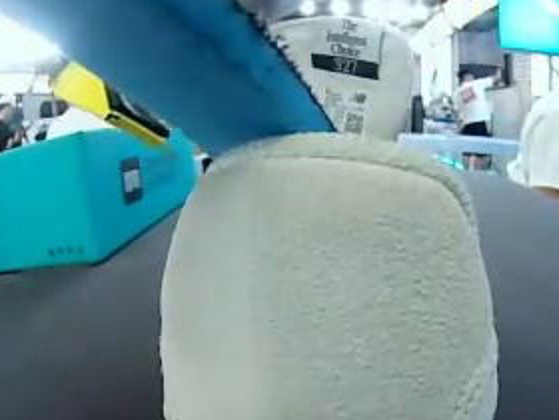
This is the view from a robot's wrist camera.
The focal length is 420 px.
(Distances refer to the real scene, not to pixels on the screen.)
Now find how far point (x=32, y=193) is from point (x=206, y=365).
Answer: 43 centimeters
Depth estimate for point (x=206, y=365), please.
Answer: 7 centimeters
Tell me the distance between point (x=40, y=365) and point (x=246, y=227).
Answer: 24 centimeters
is the camera less than 20 centimeters away from point (x=262, y=221)
True or false?
Answer: True
Straight-line distance, point (x=70, y=333) to point (x=154, y=391)?
Answer: 11 centimeters
